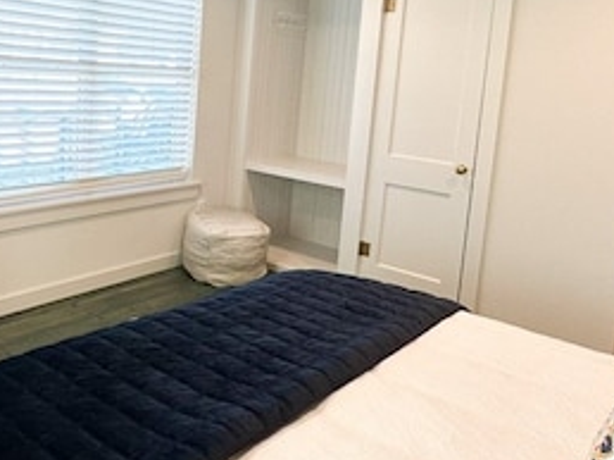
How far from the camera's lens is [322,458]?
1478 mm

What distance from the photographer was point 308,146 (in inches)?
193

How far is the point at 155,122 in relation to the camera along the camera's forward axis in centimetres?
395

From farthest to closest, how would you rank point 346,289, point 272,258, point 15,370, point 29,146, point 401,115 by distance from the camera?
point 272,258
point 401,115
point 29,146
point 346,289
point 15,370

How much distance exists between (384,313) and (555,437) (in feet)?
2.32

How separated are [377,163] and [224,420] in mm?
2698

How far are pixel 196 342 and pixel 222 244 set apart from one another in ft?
7.26

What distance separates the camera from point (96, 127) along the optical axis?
11.6ft

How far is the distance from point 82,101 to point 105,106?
178 mm

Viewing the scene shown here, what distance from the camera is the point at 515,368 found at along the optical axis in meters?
2.02

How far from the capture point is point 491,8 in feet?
11.3

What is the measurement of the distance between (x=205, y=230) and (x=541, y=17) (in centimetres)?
231

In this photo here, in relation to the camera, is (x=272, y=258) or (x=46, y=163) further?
(x=272, y=258)

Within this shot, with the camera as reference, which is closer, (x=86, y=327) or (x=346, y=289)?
(x=346, y=289)

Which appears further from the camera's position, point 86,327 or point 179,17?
point 179,17

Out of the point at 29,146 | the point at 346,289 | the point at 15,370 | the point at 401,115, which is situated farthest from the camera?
the point at 401,115

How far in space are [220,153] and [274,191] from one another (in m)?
0.61

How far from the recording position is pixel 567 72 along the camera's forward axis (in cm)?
334

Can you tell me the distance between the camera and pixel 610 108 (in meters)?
3.25

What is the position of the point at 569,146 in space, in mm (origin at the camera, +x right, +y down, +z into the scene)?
(1304, -457, 3391)

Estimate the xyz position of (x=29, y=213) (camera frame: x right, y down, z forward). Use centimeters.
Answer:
(-153, -10, 321)

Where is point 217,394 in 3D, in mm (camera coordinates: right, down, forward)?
(-240, 401, 1609)

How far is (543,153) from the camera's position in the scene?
347 cm
